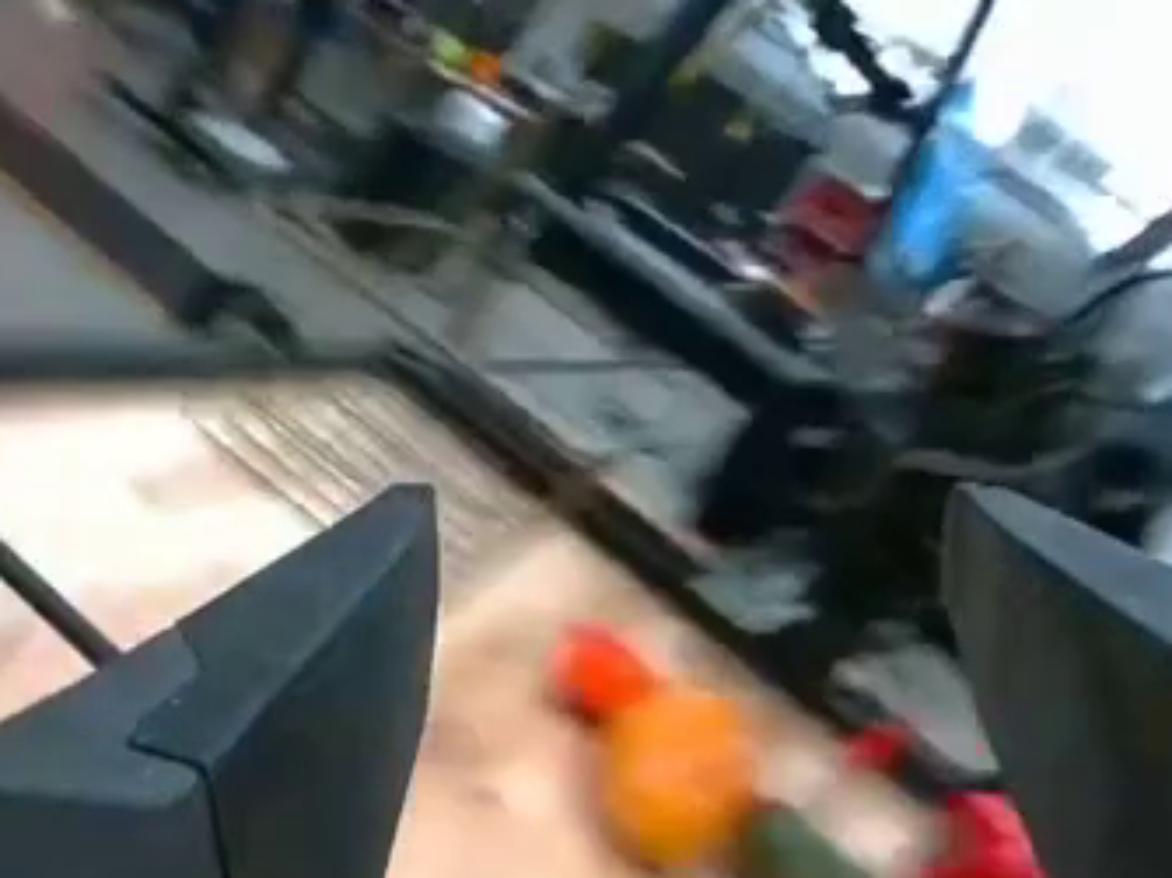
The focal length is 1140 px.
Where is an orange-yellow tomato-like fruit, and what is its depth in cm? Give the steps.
Pixel: (680, 739)
Opposite edges: (678, 690), (678, 865)
Size in pixels = 865 - 690 = 175 px
Physical size ≈ 7.0 cm
Distance from the camera = focal length * physical size / size in pixels = 1140 * 7.0 / 175 = 45.6 cm
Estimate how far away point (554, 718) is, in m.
0.532
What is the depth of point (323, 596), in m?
0.080
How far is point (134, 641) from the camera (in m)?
0.407
